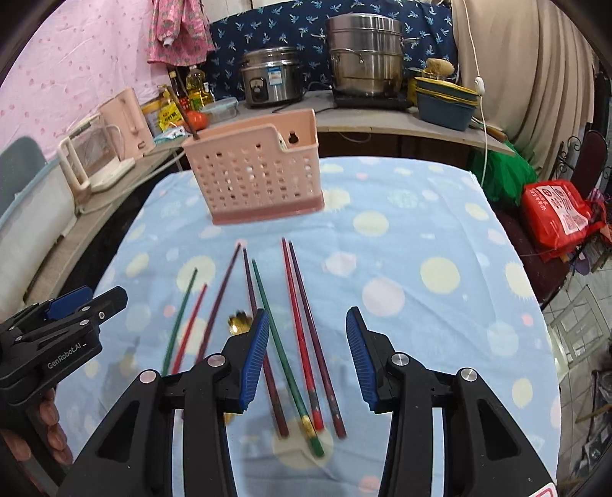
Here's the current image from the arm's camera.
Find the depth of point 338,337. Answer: 22.2 centimeters.
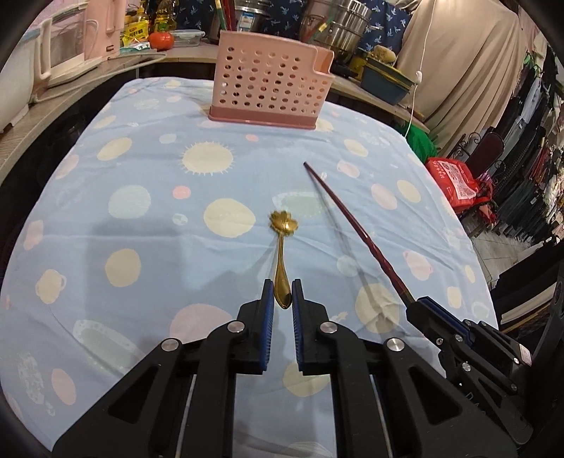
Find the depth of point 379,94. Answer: 66.3 centimeters.
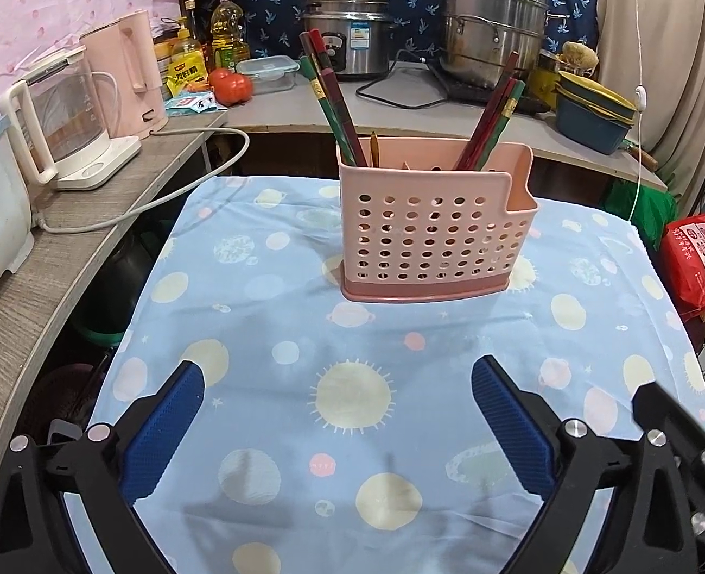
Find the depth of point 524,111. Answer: 68.8 centimeters.
